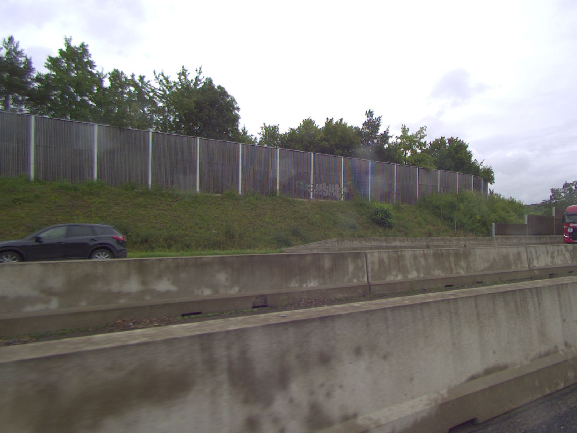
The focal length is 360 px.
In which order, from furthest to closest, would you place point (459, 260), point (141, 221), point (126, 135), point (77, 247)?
point (126, 135) → point (141, 221) → point (77, 247) → point (459, 260)

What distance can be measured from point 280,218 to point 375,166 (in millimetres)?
16583

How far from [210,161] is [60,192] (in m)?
11.9

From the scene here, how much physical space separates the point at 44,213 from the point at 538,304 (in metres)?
27.8

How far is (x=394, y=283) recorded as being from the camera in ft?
24.8

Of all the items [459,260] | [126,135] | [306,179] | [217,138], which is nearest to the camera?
[459,260]

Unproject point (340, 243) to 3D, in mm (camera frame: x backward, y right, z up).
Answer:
(-25799, 3827, -1886)

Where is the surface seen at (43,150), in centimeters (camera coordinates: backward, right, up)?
(-2792, -1831, 477)

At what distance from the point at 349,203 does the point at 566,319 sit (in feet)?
116

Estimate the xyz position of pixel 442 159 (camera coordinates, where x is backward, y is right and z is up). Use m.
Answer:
(-52.39, 23.34, 8.24)

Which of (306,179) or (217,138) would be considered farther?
(306,179)

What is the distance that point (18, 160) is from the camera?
2727 cm

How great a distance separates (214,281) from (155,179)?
90.9ft

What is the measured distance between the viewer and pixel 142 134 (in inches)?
1221

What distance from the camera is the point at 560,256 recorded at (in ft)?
35.8

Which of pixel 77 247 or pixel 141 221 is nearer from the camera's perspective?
pixel 77 247

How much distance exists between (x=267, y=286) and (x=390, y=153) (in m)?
43.8

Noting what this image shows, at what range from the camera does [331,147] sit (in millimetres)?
41649

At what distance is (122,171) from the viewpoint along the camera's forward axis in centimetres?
3026

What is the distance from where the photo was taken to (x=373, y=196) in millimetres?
42290

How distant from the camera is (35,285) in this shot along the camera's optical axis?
486 cm

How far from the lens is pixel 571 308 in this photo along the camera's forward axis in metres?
3.44
